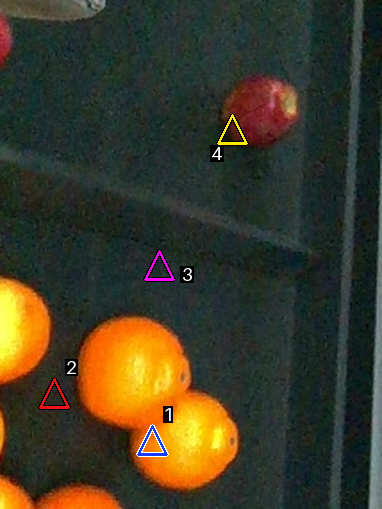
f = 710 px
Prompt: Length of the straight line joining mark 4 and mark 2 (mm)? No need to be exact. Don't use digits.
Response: three hundred seventy millimetres

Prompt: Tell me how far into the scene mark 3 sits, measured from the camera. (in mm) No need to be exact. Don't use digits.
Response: seven hundred fifty millimetres

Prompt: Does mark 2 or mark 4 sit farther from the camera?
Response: mark 4

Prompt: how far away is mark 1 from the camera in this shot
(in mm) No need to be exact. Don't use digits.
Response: six hundred sixty-one millimetres

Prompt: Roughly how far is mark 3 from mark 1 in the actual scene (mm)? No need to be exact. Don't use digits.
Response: one hundred eighty-three millimetres

